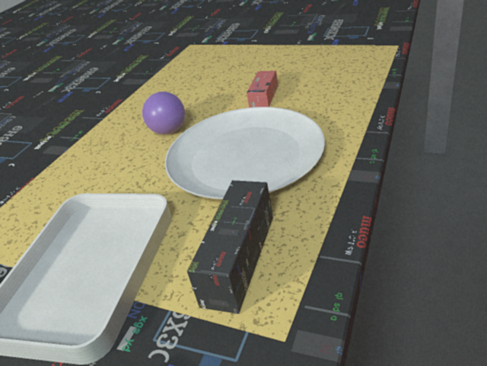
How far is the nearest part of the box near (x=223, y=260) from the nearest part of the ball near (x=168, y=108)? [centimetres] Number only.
19
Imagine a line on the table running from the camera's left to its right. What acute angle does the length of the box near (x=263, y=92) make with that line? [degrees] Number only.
75
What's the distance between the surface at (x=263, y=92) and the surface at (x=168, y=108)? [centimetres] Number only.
13
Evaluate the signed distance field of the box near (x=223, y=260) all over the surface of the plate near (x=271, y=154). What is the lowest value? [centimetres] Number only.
1
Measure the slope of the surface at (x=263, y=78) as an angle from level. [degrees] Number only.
0
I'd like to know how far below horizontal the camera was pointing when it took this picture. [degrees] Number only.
37
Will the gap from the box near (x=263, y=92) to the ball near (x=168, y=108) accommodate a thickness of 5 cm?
yes
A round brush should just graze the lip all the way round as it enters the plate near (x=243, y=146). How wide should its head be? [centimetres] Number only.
19
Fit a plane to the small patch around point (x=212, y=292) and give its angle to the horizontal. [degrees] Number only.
90
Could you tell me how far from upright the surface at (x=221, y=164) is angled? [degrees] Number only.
90
